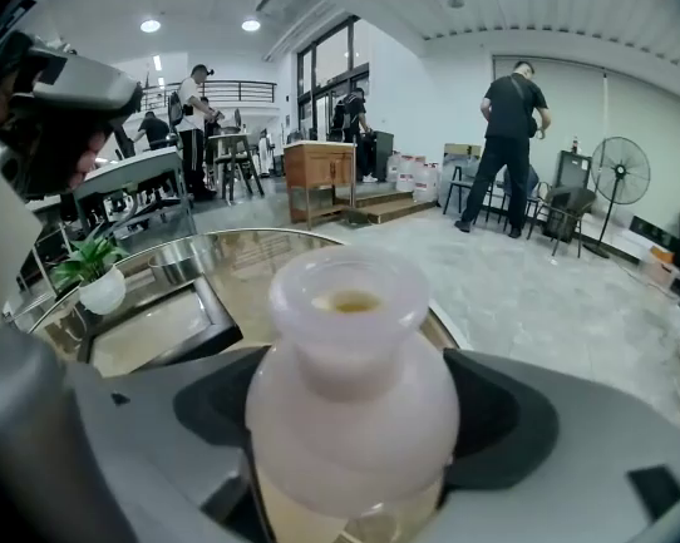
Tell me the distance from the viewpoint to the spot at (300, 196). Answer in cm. 171.7 cm.
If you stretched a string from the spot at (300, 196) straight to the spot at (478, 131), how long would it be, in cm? 282.1 cm or so.
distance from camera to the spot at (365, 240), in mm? 1441 mm, roughly.
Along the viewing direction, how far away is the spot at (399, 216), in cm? Close to 195.6 cm.
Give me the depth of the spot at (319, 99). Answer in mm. I'd estimate 4212 mm.
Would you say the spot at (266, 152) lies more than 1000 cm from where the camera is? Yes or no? No
